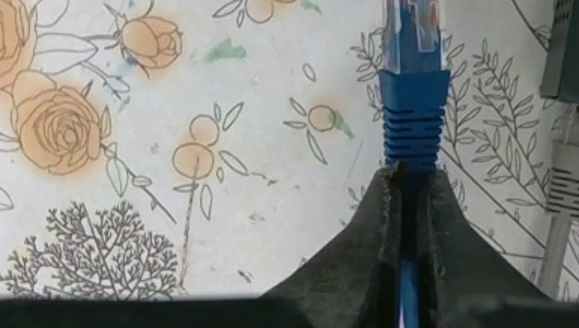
Would the floral table cover @ x=42, y=69 be more than 10 cm from the camera in this shot? Return a boolean.

True

Does the gap between the lens and the plug @ x=414, y=30 exceed 10 cm? Return a boolean.

True

Q: distance between the plug @ x=414, y=30 and the floral table cover @ x=42, y=69?

Just about 13 cm.

Which of the point at x=47, y=202 and the point at x=558, y=247 is at the greater distance from the camera?

I think the point at x=47, y=202.

Taking 10 cm as the threshold, is the point at x=578, y=238 beyond it from the camera? Return a boolean.

True

Need depth of the point at x=462, y=14 from the camera.

Its depth is about 19 cm.

